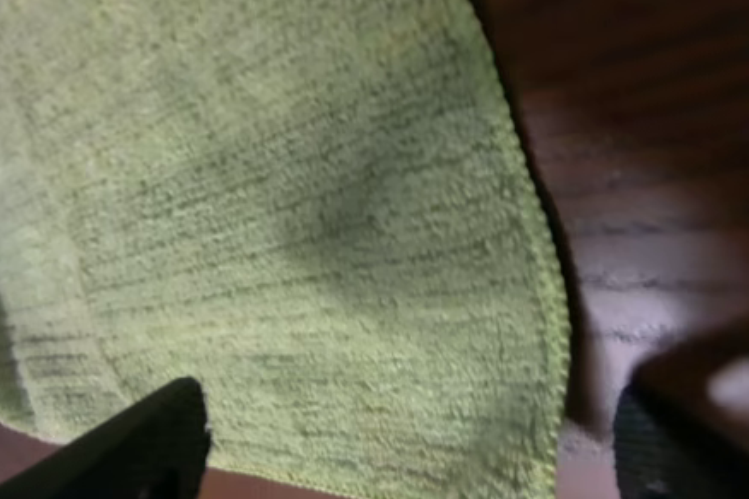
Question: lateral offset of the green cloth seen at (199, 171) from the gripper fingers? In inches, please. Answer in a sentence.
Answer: The lateral move that lines the hand up with the green cloth seen at (199, 171) is 2.0in to the left.

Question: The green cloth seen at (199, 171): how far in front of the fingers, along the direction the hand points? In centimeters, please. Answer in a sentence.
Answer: The approach-axis offset between the TCP and the green cloth seen at (199, 171) is 5.3cm.

